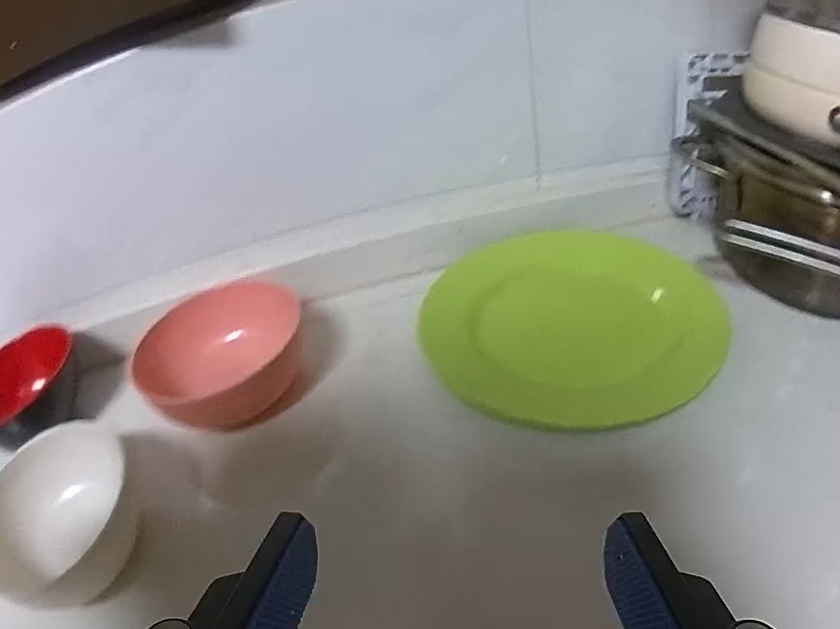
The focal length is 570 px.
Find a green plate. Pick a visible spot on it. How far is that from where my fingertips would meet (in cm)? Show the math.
Where the fingertips would meet: at (463, 524), depth ≈ 12.9 cm
Green plate: at (573, 329), depth ≈ 40.3 cm
Forward = object depth - fingertip depth = 40.3 - 12.9 = 27.4 cm
Right of the fingertips ≈ 8.1 cm
Down from the fingertips ≈ -6.3 cm
Straight-line distance = sqrt(forward^2 + right^2 + down^2) = sqrt(27.4^2 + 8.1^2 + (-6.3)^2) = 29.3 cm
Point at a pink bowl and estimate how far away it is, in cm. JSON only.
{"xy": [221, 366], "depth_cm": 39.8}
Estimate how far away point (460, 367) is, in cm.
36.9
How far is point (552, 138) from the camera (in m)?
0.455
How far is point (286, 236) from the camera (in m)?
0.443
